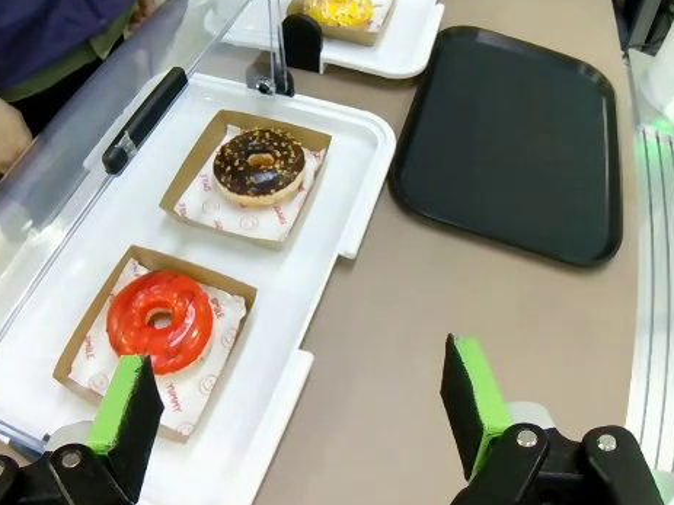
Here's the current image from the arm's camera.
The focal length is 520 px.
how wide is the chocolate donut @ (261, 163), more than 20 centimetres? Nope
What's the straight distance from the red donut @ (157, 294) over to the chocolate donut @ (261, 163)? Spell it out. Eighteen centimetres
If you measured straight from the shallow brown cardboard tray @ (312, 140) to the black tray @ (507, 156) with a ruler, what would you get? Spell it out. Twenty-two centimetres
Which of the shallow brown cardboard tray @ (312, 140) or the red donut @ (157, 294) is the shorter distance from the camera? The red donut
